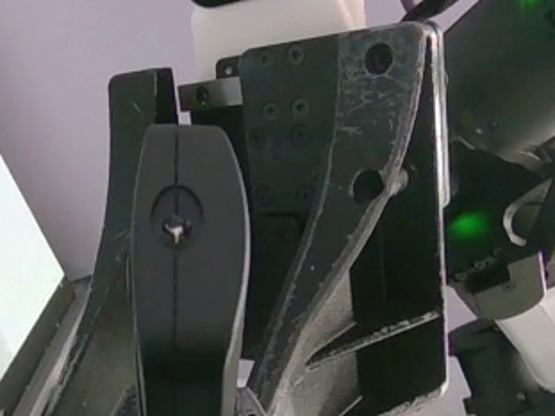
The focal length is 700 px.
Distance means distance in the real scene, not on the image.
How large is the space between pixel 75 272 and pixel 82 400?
62.6cm

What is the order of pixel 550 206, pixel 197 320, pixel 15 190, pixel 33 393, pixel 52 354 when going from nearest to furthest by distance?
pixel 197 320
pixel 550 206
pixel 33 393
pixel 52 354
pixel 15 190

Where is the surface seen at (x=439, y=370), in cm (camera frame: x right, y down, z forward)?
(4.7, 4.7, 20.3)

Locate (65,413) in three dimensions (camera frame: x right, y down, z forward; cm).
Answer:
(-5.9, 5.6, 18.3)

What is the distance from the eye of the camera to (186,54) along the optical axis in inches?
28.21

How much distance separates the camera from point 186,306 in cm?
9.0

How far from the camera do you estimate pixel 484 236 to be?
316mm

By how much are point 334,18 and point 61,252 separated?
625 mm

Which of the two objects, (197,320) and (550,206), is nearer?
(197,320)

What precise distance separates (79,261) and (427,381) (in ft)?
2.114

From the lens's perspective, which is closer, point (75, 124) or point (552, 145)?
point (552, 145)

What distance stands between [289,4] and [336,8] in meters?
0.015

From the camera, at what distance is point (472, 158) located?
1.026 feet

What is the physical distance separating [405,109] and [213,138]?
0.100 m

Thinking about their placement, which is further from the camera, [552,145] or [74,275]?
[74,275]

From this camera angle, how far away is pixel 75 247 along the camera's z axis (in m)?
0.780

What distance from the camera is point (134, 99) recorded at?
9.03 inches

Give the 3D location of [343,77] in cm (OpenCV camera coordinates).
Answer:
(1.7, -3.4, 19.2)

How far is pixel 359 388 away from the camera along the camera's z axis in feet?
0.667

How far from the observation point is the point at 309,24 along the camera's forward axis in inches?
8.94

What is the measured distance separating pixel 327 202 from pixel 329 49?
0.049 meters

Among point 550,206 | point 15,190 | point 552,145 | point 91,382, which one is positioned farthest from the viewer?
point 15,190

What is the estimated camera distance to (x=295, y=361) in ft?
0.556
